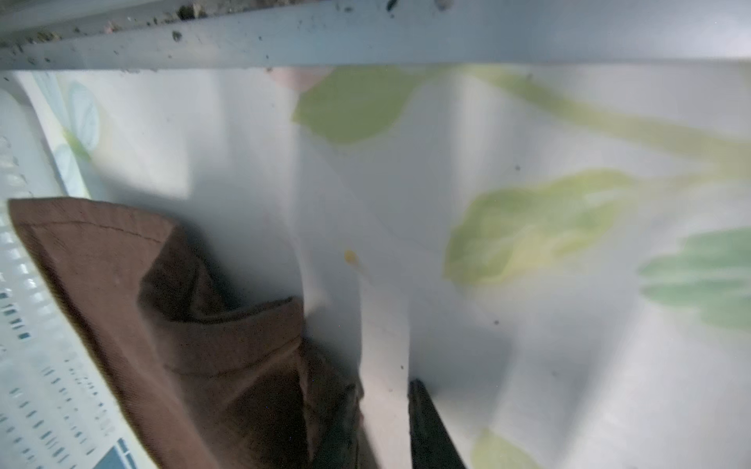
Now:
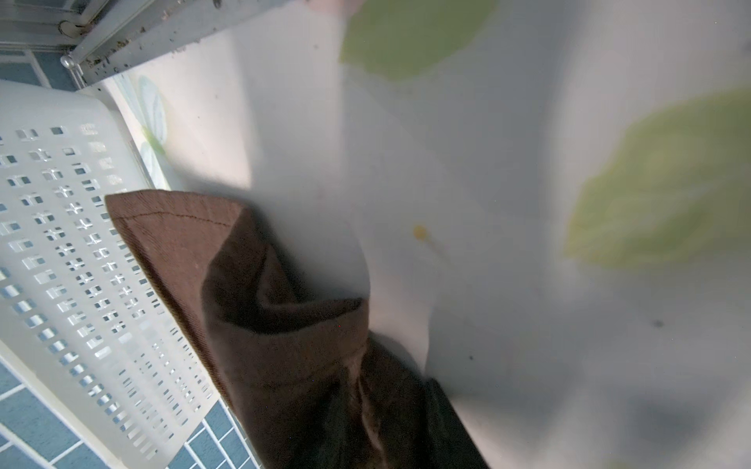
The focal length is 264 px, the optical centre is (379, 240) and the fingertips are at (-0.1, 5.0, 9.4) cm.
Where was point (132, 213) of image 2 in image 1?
[43, 221]
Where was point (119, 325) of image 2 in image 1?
[1, 349]
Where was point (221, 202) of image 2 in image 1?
[153, 217]
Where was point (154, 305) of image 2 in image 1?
[49, 329]
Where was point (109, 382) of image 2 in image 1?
out of view
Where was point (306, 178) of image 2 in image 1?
[254, 204]
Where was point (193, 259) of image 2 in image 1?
[113, 274]
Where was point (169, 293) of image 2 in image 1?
[77, 310]
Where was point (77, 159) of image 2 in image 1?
out of view
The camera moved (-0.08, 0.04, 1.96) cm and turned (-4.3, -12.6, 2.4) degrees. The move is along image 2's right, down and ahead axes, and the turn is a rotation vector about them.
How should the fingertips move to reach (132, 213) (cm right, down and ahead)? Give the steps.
Same point in image 1: (43, 221)
Lens distortion: small
Without the rotation = (43, 221) rotated by (4.3, 12.6, -2.4) degrees = (161, 217)
Disparity in x = 161 − 132 = 29 px
Pixels from centre = 161 − 379 = -218 px
Depth = (focal length × move right − pixels from centre × move ahead) / disparity = (264 × (-0.08) − (-218) × 1.96) / 29 = (-21.12 − (-427.28)) / 29 = 406.16 / 29 = 14.0 cm
Right of the camera = (x − centre x) × depth / focal length = (132 − 379) × 14.0 / 264 = -13.1 cm
Down from the camera = (y − centre y) × depth / focal length = (213 − 240) × 14.0 / 264 = -1.4 cm
From the fingertips = (right, down, depth) − fingertips = (-13.1, -1.4, 14.0) − (-0.1, 5.0, 9.4) = (-13.0, -6.4, 4.6) cm
If I closed now, would that point be between the fingertips? no
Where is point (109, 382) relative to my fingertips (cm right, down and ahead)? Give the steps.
Same point in image 1: out of view, so can't triangulate
Depth ≈ 19.9 cm
Right of the camera ≈ -20.4 cm
Down from the camera ≈ 10.0 cm
From the fingertips = (right, down, depth) − fingertips = (-20.4, 10.0, 19.9) − (-0.1, 5.0, 9.4) = (-20.3, 5.0, 10.5) cm
If I closed now, would that point be between the fingertips? no
